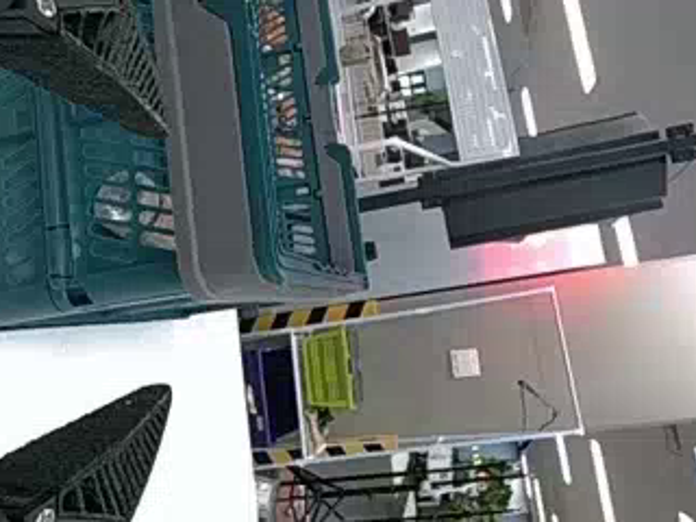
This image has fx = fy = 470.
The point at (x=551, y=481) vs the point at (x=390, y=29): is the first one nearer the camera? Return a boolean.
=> true
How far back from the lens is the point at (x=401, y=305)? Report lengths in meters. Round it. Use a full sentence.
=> The point at (x=401, y=305) is at a depth of 2.3 metres.
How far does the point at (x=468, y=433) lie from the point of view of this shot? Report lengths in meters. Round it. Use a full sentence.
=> The distance between the lens and the point at (x=468, y=433) is 2.1 metres.
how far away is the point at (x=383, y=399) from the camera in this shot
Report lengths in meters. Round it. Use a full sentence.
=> The point at (x=383, y=399) has a depth from the camera of 2.3 metres.
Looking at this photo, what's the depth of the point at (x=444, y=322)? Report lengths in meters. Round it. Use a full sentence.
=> Measured from the camera, the point at (x=444, y=322) is 2.2 metres away.
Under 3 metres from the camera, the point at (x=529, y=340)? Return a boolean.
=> true
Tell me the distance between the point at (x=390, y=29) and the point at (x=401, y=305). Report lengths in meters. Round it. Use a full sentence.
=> A straight line from the point at (x=390, y=29) to the point at (x=401, y=305) would be 8.1 metres long.
